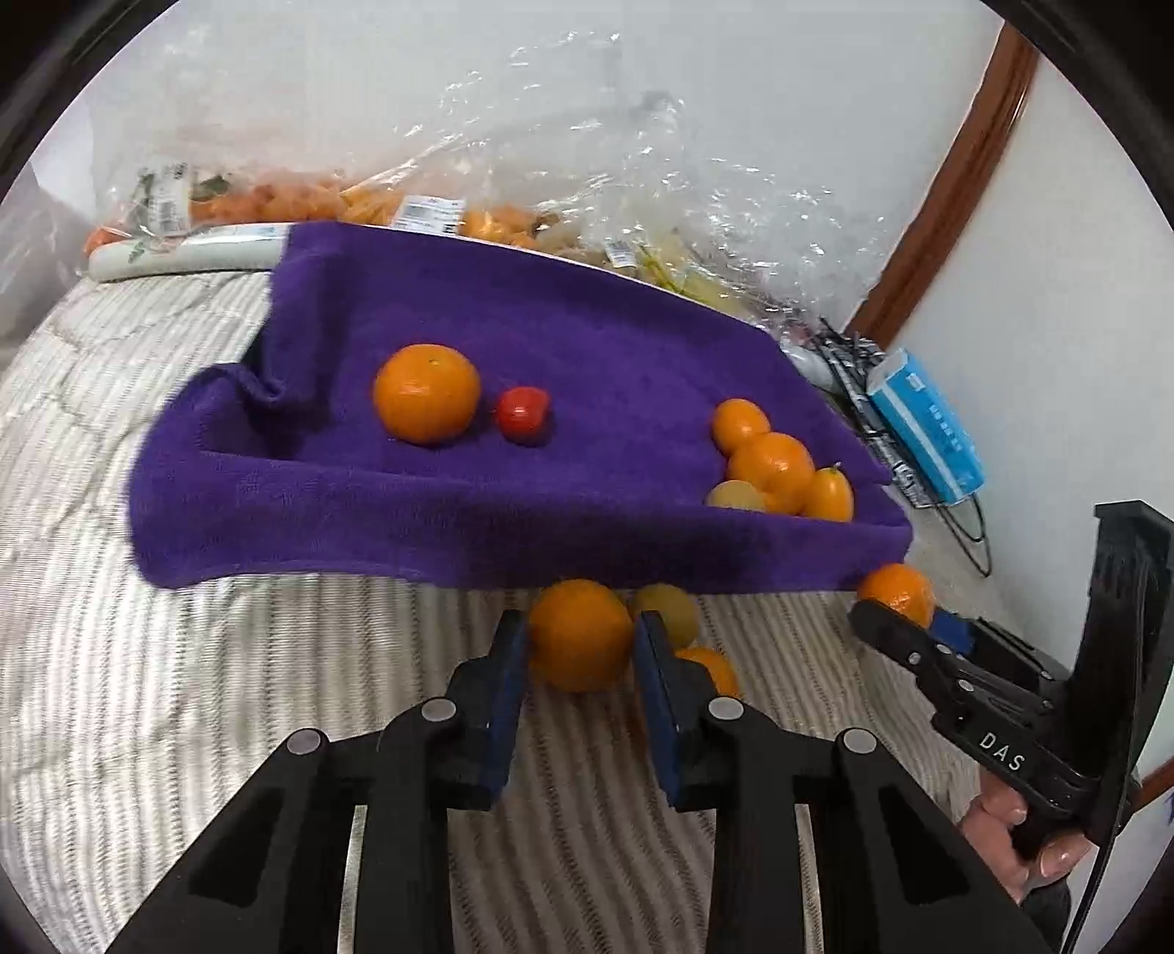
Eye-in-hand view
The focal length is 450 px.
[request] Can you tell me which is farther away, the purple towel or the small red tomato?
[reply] The small red tomato.
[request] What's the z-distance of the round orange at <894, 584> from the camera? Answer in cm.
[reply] 16.5 cm.
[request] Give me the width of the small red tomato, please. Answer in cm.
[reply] 2.2 cm.
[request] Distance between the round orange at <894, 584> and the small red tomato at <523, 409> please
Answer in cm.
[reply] 18.0 cm.
